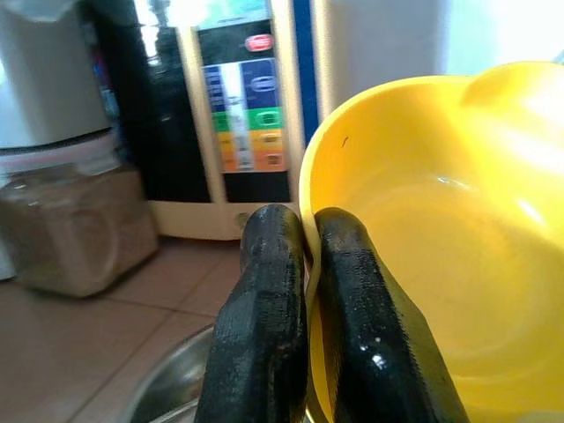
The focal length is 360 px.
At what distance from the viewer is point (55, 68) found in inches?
12.62

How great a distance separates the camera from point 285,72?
0.305 m

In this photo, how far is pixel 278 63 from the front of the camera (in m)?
0.303

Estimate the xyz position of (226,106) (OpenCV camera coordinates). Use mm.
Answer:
(-54, -96, 329)

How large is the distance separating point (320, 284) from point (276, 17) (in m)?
0.272

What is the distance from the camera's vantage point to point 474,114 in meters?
0.150

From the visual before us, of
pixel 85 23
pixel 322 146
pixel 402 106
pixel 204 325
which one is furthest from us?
pixel 85 23

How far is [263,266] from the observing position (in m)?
0.069

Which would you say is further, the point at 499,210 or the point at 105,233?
the point at 105,233

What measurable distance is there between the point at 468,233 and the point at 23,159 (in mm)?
343

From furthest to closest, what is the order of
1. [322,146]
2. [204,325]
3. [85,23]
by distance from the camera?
[85,23], [204,325], [322,146]

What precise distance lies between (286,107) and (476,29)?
0.815ft

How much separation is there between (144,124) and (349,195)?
0.951 ft

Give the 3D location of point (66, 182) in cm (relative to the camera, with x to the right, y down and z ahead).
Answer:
(-19.3, -2.4, 31.3)

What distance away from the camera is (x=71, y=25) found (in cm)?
33.7

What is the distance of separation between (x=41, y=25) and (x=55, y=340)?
273 mm

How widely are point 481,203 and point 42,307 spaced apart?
1.266 feet

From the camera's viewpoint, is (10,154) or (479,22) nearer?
(10,154)

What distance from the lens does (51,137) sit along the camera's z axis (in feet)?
1.045

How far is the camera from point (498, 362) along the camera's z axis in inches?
4.98

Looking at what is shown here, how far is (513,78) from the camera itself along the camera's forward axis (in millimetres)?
142

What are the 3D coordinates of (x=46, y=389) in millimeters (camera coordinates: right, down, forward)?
(-170, 128, 252)

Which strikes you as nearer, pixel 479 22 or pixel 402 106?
pixel 402 106
